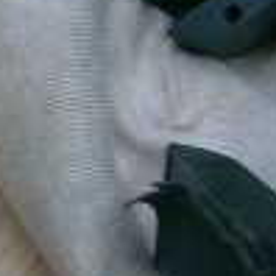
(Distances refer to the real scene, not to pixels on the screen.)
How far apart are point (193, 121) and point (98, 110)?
0.018 m

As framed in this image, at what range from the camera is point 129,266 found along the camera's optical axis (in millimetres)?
98

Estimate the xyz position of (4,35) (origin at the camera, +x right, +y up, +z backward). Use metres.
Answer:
(-0.024, 0.018, -0.107)

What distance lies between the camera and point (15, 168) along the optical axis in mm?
102

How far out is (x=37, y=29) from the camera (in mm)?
106

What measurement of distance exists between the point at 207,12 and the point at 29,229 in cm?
5.2

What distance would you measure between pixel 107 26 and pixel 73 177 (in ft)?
0.095

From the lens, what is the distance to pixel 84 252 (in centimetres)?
9.5

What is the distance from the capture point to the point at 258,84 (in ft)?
0.402

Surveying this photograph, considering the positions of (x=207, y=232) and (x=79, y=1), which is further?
(x=79, y=1)

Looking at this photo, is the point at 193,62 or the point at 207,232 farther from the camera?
the point at 193,62

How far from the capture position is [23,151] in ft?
0.335

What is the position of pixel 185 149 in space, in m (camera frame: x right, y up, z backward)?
(0.007, -0.002, -0.099)

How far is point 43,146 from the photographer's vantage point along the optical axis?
3.93 inches

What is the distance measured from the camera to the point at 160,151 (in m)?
0.108

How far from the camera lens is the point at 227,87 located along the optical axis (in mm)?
116

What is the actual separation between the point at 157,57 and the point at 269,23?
0.81 inches

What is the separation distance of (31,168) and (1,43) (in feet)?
0.079

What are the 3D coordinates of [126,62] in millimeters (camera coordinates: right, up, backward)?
(-3, 13, -113)
